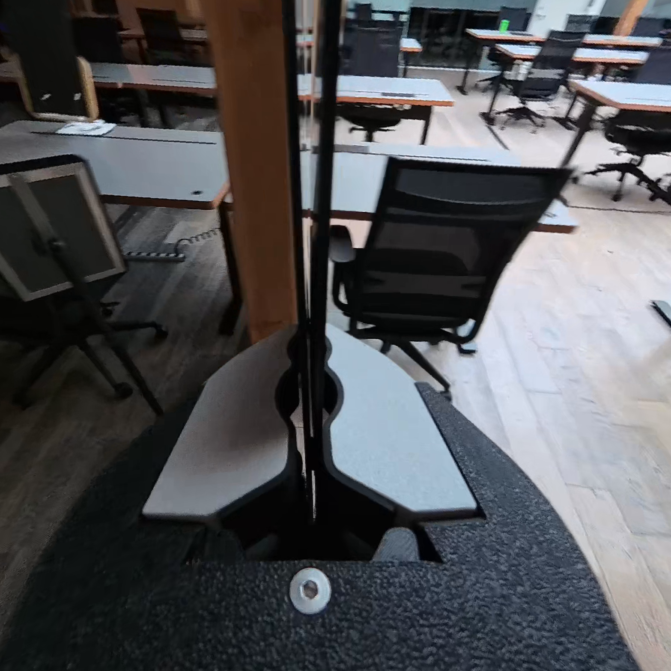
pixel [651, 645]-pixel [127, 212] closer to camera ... pixel [651, 645]
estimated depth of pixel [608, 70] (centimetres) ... 466
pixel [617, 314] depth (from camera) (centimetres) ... 215
